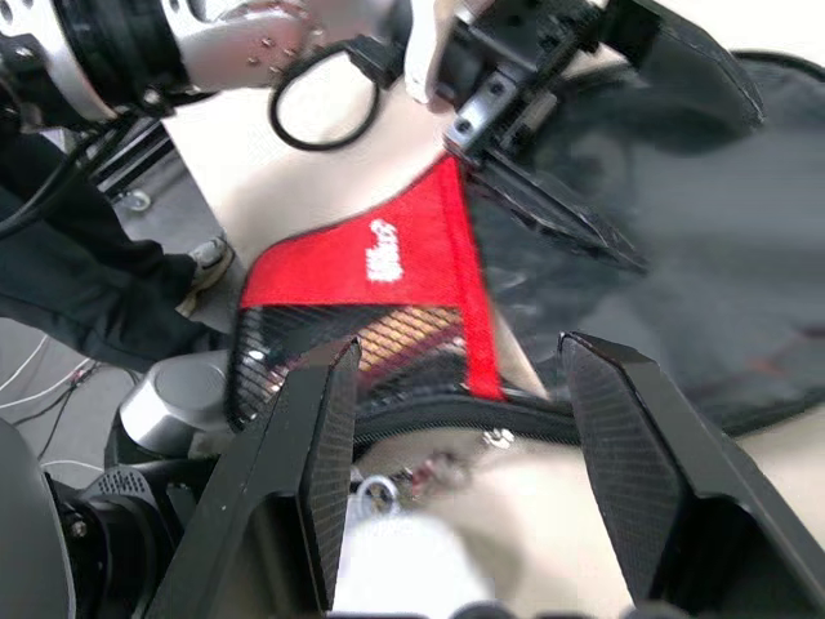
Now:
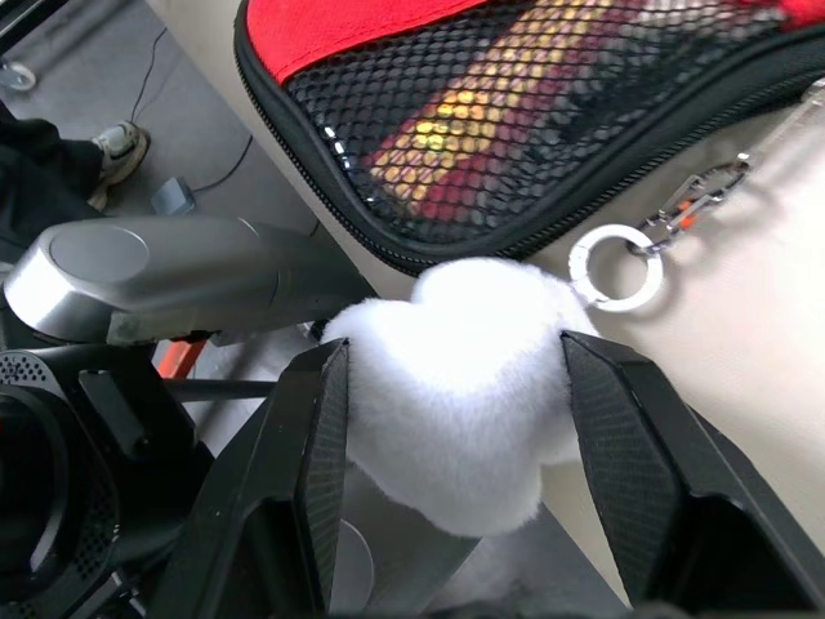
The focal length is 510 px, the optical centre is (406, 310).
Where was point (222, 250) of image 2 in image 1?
hidden
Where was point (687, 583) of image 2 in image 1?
on the gripper
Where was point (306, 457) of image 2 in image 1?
on the gripper
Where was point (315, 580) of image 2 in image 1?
on the gripper
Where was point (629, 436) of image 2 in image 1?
on the gripper
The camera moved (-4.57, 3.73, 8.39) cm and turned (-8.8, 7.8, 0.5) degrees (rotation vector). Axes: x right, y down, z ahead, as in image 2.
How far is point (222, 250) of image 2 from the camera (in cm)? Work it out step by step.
In image 1: hidden, so can't triangulate
Estimated depth ≈ 37.2 cm
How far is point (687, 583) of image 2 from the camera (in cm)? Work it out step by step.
In image 1: it moves with the camera, so can't triangulate
Estimated depth ≈ 6.6 cm
